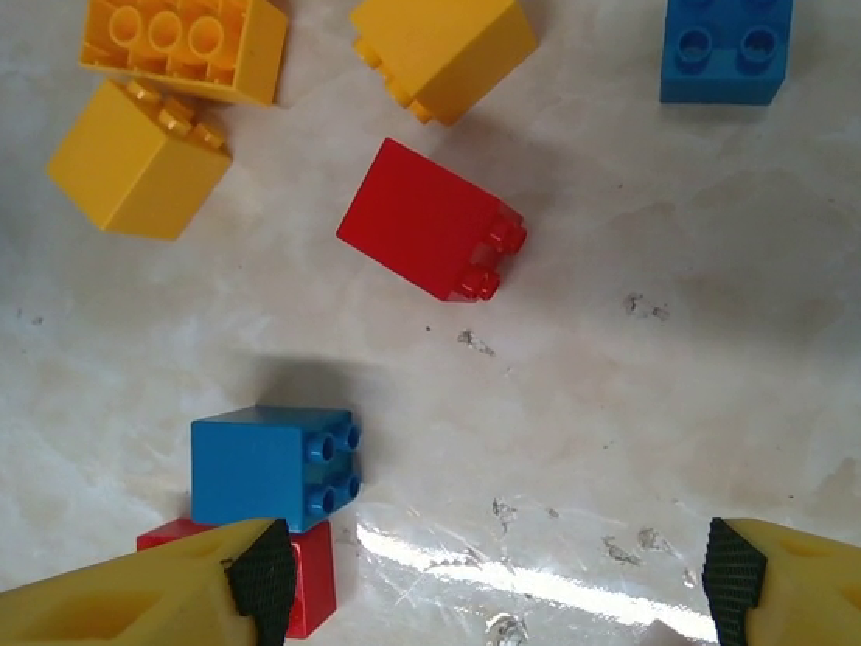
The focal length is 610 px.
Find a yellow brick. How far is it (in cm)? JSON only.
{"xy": [209, 41], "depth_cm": 19.8}
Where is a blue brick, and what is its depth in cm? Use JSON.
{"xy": [726, 33], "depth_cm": 15.9}
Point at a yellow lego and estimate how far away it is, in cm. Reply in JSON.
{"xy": [443, 28], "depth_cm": 16.5}
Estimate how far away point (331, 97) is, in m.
0.207
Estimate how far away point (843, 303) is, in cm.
17.1
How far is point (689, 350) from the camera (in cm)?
18.1
